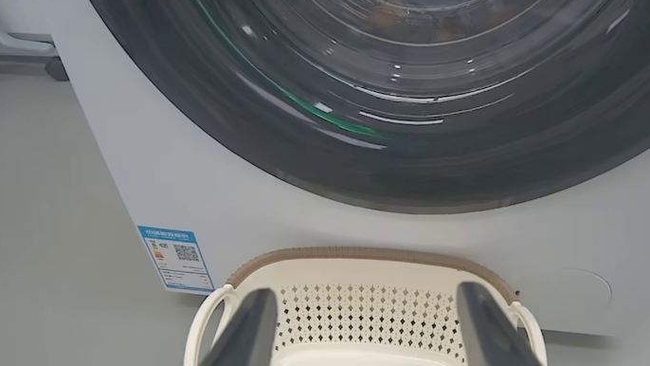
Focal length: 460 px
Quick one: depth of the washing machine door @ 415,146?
345 millimeters.
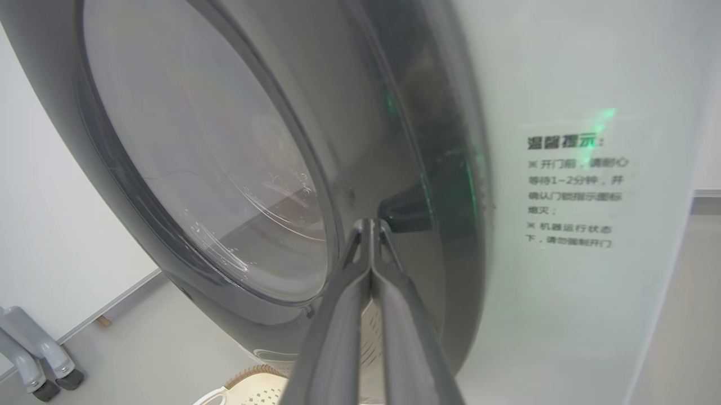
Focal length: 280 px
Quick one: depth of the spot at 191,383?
638 millimeters.
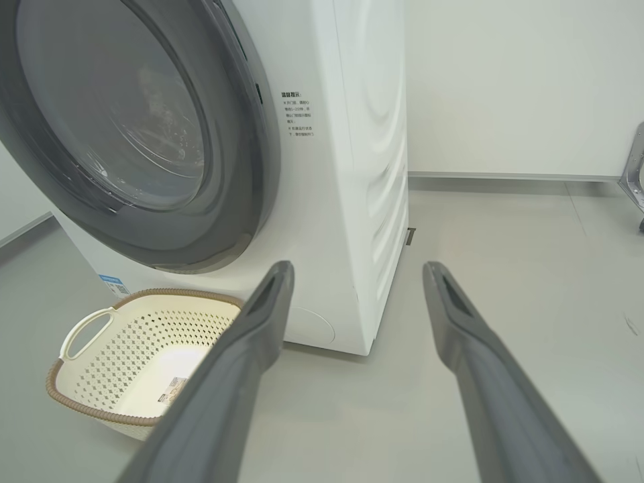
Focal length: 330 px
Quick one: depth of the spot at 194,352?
685 millimeters.
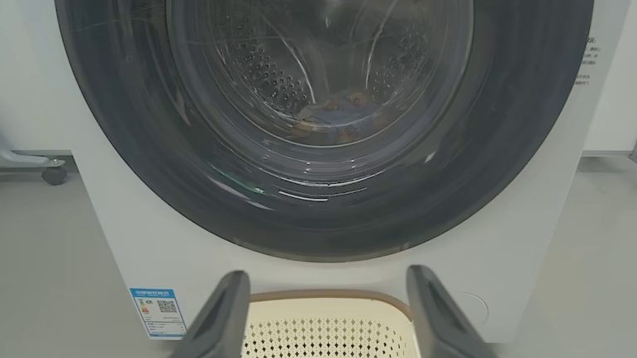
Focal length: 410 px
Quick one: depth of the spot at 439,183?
421 millimeters.
